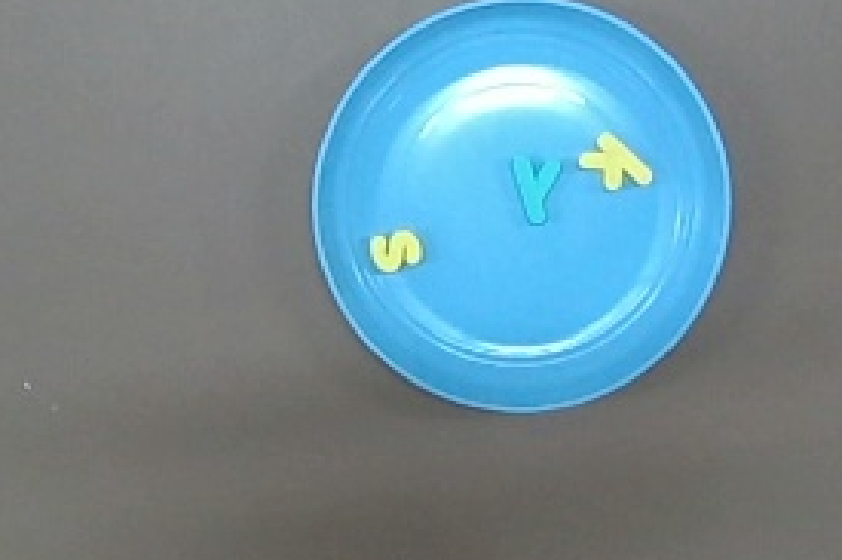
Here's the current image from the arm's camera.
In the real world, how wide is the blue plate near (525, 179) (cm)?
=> 19.8 centimeters
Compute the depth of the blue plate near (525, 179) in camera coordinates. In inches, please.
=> 22.7 inches
